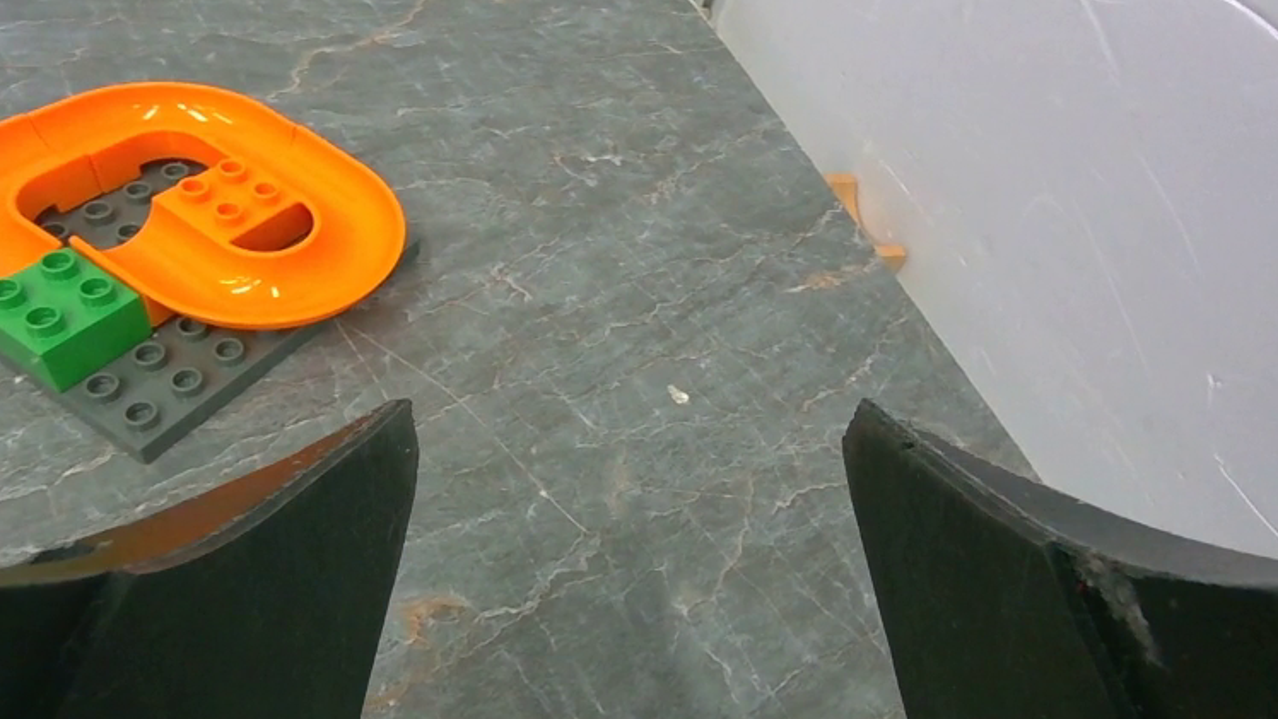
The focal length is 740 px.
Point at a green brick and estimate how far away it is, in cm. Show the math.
Pixel: (60, 318)
Endpoints: (30, 267), (95, 372)
Size in pixels = √((95 − 30)² + (372 − 267)²) = 123 px
Physical size ≈ 3.7 cm
Depth = focal length × physical size ÷ size in pixels = 740 × 3.7 ÷ 123 = 22.3 cm
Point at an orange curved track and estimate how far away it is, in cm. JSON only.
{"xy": [217, 263], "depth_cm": 24.7}
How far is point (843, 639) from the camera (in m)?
0.245
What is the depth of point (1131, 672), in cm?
6.3
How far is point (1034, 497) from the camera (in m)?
0.093
